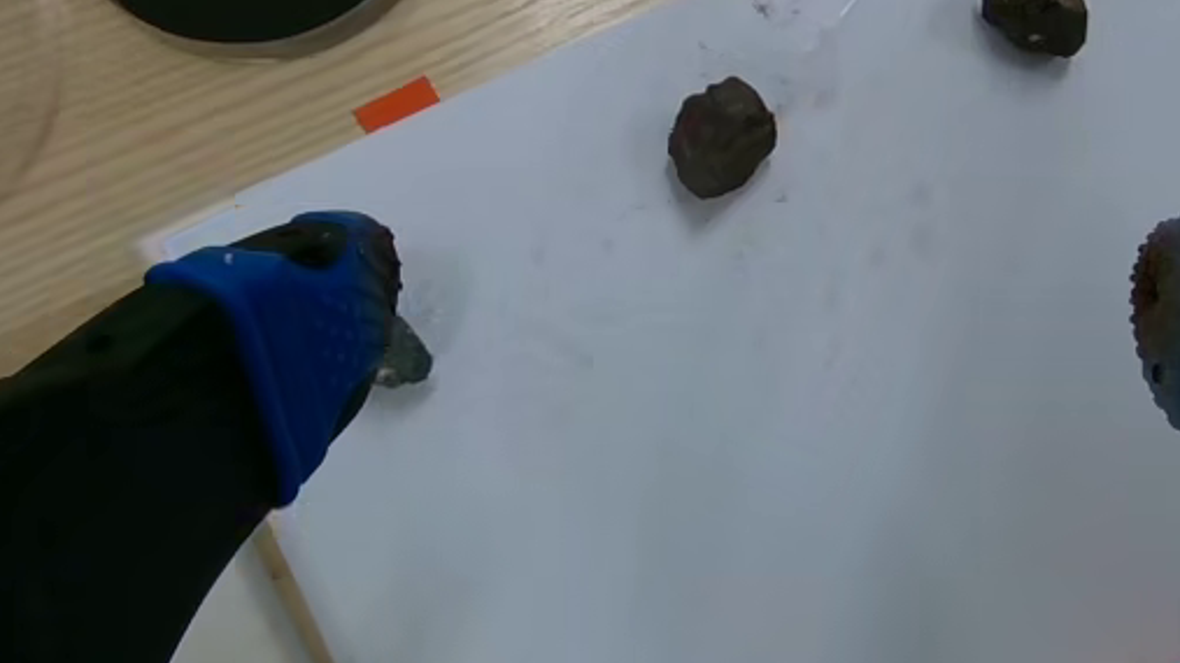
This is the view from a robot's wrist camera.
| the rough brown mineral near (x=720, y=138) aperture needed (inches) | 1 |
| the rough brown mineral near (x=720, y=138) observed depth (inches) | 8 |
